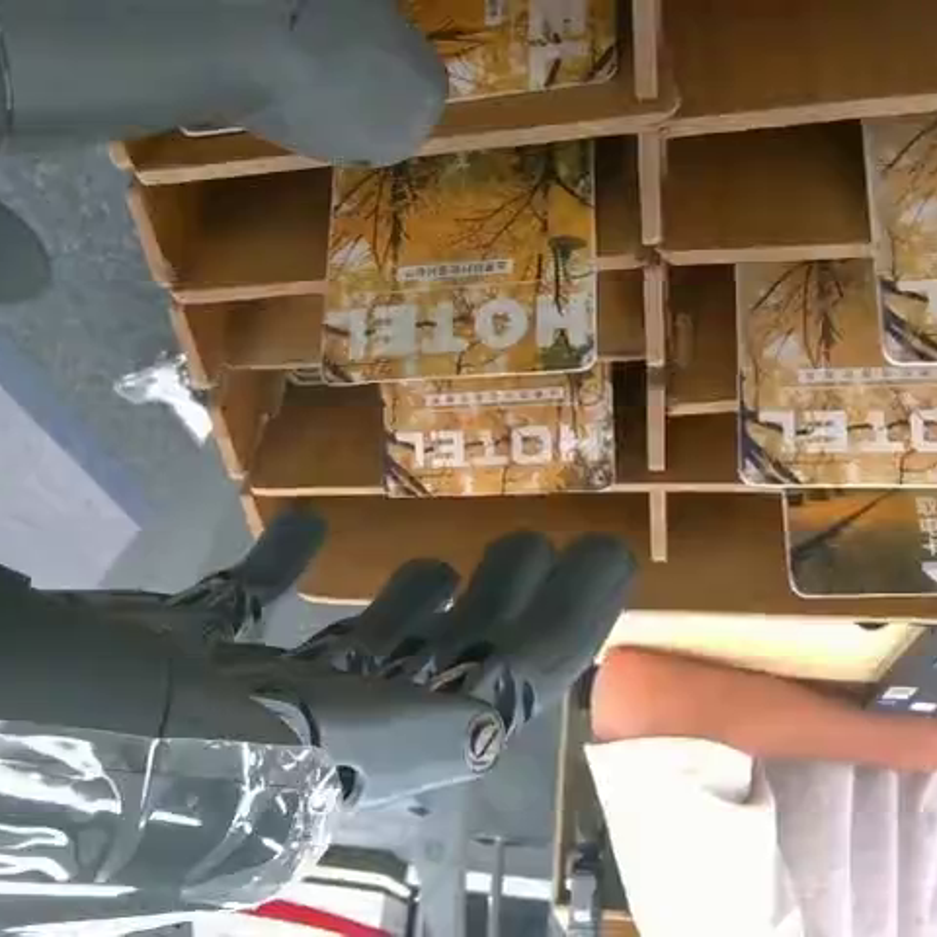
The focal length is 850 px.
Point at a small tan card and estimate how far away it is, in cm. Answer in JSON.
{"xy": [502, 434], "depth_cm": 19.0}
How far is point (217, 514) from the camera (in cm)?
146.8
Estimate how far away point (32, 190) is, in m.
1.273
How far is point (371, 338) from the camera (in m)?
0.164
